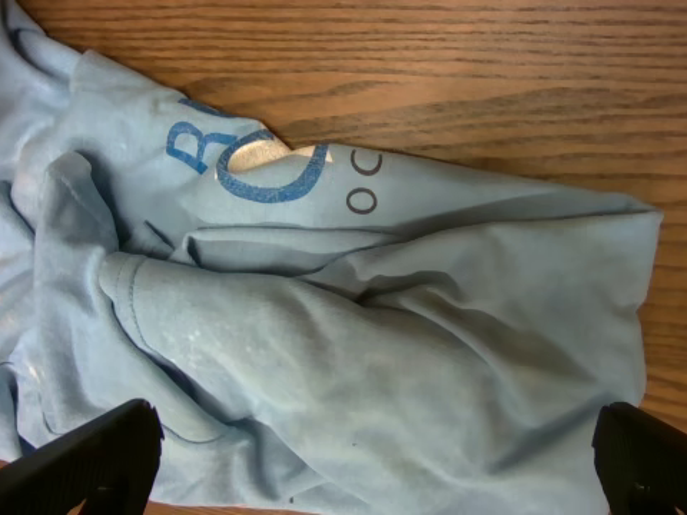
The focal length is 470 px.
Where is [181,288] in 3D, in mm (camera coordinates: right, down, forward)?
(-72, 14, 213)

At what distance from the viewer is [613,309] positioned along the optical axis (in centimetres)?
19.7

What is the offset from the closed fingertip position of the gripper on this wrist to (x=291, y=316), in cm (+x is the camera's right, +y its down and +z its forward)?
(-3.0, -0.8, 11.6)

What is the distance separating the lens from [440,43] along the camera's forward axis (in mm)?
195

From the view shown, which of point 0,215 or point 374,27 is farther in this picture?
point 0,215

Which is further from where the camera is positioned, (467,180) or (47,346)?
(47,346)

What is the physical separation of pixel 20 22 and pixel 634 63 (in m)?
0.286

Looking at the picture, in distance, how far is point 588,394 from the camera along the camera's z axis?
19.3 cm

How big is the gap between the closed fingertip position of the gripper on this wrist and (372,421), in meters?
0.128

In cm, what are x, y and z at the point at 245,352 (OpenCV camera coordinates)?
(-4.5, 4.4, 21.8)

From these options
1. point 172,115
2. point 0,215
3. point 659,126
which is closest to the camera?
point 659,126

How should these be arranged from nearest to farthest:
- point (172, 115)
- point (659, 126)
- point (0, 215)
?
point (659, 126) → point (172, 115) → point (0, 215)

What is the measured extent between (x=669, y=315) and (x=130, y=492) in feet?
0.718

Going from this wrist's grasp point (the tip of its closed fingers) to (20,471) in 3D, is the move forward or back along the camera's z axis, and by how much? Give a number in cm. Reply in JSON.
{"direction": "back", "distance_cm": 2.8}

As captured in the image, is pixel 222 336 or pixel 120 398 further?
pixel 120 398

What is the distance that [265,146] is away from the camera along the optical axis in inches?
8.45

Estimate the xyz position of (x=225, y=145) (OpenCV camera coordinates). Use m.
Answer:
(-0.055, -0.053, 0.224)

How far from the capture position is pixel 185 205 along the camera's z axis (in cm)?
23.3

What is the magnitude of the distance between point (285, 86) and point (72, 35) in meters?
0.116

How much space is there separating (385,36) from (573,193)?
4.21 inches

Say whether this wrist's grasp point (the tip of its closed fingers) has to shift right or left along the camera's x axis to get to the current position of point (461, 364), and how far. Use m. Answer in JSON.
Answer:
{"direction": "right", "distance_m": 0.044}

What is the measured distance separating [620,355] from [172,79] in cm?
24.6

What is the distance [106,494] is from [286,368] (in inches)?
5.36

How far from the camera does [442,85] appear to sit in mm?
200

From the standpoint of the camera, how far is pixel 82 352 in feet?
0.775

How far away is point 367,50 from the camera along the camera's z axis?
0.670ft

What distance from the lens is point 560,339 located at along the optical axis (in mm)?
198
